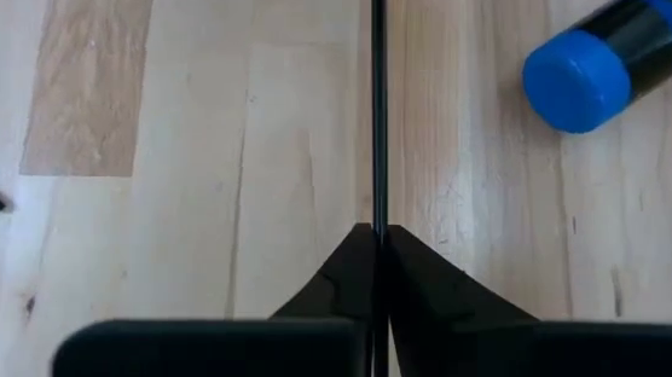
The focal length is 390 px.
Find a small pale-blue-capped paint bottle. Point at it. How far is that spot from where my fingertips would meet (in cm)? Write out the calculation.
Where the fingertips would meet: at (379, 239), depth: about 10.9 cm
Small pale-blue-capped paint bottle: at (601, 64), depth: about 12.0 cm
Ahead = object depth - fingertip depth = 12.0 - 10.9 = 1.1 cm
Right of the fingertips: about 7.0 cm
Down from the fingertips: about -5.2 cm
Distance = sqrt(ahead^2 + right^2 + down^2) = sqrt(1.1^2 + 7.0^2 + (-5.2)^2) = 8.8 cm
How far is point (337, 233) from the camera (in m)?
0.146
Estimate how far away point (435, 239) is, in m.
0.145
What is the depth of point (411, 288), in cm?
7.5
